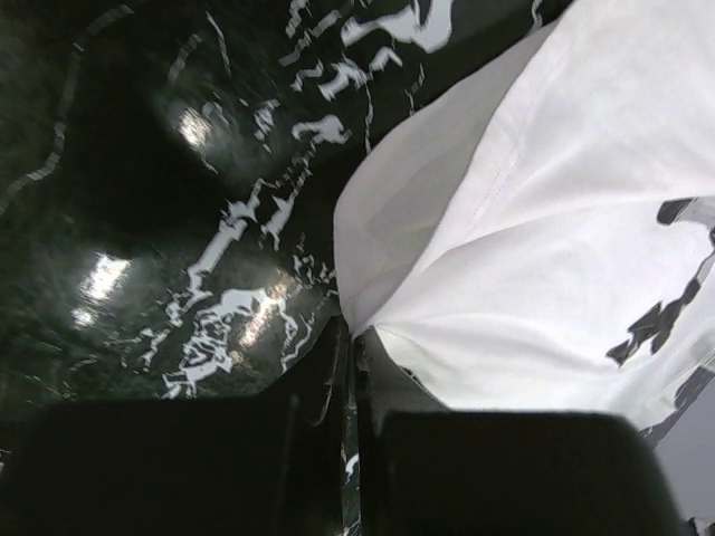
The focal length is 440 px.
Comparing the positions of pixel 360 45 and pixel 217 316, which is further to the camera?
pixel 217 316

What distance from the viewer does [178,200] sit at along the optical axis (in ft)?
0.491

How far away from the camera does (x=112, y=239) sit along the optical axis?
0.475 feet

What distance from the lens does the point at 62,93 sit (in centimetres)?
12.0

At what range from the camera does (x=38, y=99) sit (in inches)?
4.65

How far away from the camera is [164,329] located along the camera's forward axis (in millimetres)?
170

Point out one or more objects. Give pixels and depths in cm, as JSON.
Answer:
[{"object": "cloth", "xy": [536, 222], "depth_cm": 24.4}]

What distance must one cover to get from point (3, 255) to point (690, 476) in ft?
3.256

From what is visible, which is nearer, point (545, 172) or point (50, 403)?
point (50, 403)

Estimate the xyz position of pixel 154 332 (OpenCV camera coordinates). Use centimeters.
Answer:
(-7.9, 2.3, 16.8)

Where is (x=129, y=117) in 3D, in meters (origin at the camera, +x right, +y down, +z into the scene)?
(-0.070, -0.047, 0.131)

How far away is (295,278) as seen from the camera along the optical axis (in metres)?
0.190

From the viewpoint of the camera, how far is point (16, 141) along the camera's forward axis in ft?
0.393

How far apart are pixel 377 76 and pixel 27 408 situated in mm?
178

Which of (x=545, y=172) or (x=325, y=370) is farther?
(x=545, y=172)

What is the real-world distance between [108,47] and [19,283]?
0.256 feet

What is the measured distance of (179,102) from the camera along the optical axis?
0.136 m

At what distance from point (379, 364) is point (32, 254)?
116mm
